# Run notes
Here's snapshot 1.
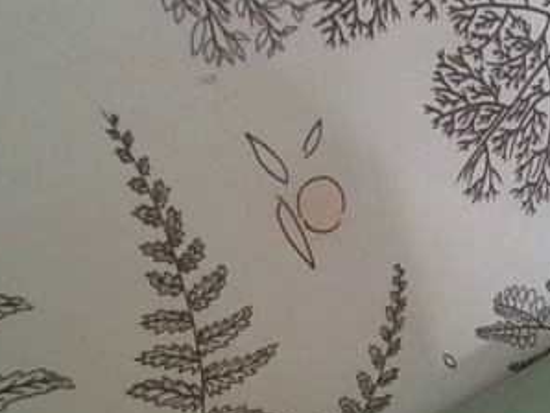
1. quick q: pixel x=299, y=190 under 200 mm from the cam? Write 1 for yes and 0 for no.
1
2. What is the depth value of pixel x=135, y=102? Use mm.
82 mm
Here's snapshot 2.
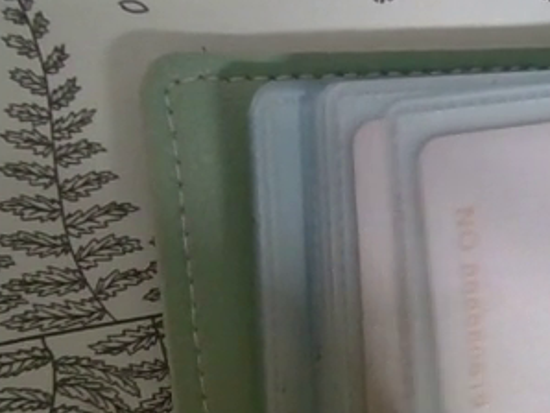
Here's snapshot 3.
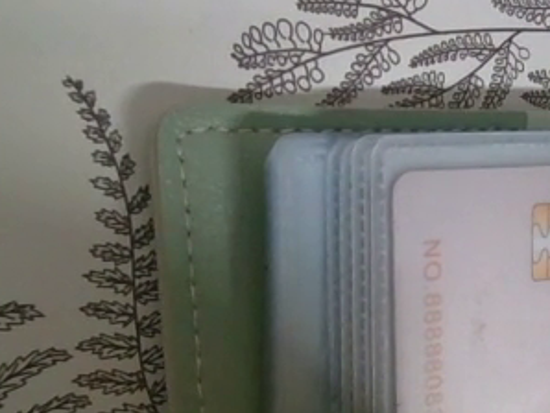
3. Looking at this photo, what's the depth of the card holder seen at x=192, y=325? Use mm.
95 mm
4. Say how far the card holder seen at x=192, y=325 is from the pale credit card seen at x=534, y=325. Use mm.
48 mm
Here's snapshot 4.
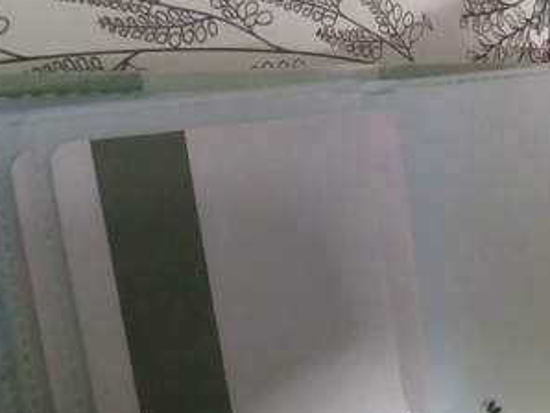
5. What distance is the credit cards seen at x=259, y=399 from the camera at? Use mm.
107 mm
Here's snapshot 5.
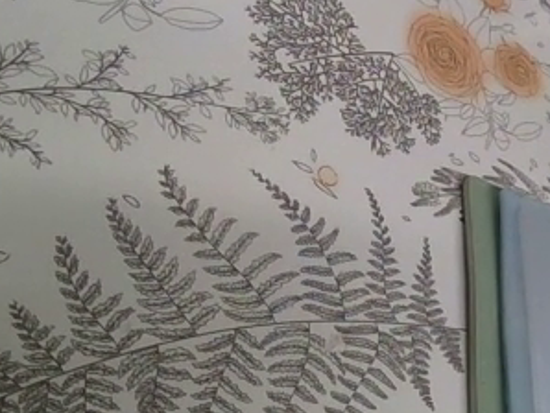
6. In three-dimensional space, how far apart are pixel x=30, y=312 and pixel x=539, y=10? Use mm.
273 mm
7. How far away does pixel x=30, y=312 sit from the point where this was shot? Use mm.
191 mm
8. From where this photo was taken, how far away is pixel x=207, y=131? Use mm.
233 mm
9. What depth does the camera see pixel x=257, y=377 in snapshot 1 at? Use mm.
92 mm
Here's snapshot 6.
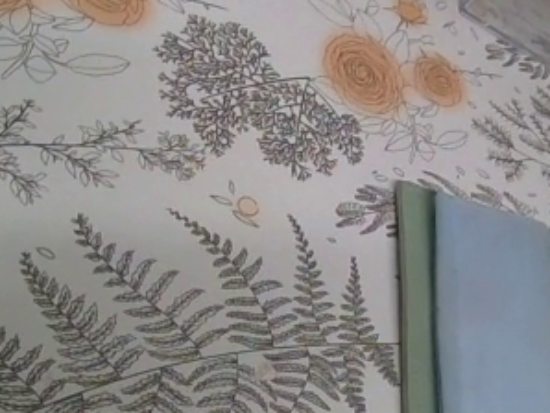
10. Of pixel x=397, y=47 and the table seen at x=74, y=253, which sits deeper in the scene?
Pixel x=397, y=47
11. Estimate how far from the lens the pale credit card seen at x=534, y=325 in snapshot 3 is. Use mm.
99 mm
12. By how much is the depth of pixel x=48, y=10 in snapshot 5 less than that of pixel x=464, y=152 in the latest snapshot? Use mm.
91 mm
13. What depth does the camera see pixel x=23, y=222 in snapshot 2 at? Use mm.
93 mm
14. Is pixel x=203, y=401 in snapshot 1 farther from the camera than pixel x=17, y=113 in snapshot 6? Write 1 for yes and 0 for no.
0
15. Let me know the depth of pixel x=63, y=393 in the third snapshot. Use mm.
89 mm
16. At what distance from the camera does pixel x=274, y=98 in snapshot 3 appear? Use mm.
98 mm
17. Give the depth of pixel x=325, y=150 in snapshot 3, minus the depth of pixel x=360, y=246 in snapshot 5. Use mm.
-150 mm
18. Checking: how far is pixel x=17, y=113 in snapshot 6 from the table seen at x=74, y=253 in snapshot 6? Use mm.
48 mm
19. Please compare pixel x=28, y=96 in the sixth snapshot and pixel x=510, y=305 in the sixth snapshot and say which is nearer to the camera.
Pixel x=28, y=96 in the sixth snapshot
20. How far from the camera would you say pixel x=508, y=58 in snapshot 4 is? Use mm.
157 mm
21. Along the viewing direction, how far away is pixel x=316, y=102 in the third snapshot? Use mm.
100 mm
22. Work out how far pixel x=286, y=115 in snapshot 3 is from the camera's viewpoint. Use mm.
99 mm
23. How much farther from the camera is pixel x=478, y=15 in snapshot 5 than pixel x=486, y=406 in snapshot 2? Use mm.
227 mm
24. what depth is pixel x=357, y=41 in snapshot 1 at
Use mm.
94 mm
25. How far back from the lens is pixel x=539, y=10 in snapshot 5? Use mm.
342 mm
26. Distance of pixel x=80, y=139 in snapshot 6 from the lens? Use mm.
240 mm
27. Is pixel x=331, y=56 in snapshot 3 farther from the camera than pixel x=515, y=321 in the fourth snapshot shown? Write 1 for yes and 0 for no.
0
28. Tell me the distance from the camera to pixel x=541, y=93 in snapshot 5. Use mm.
319 mm
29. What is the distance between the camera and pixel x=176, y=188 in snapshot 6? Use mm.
246 mm
